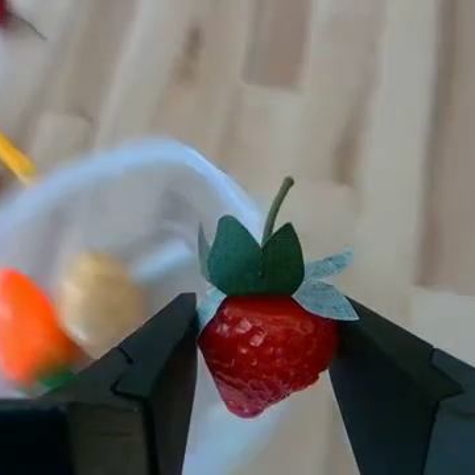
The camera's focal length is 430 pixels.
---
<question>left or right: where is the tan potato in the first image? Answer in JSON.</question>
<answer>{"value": "left"}</answer>
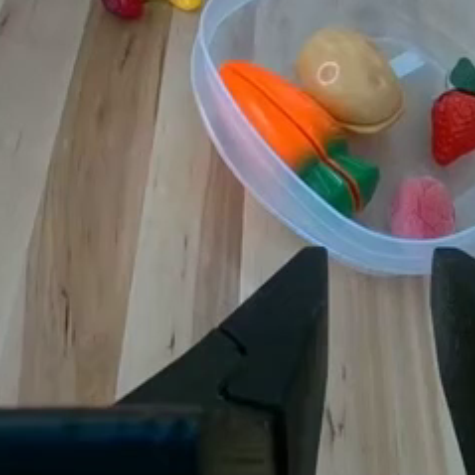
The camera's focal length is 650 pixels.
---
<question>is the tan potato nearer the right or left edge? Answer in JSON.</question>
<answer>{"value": "right"}</answer>
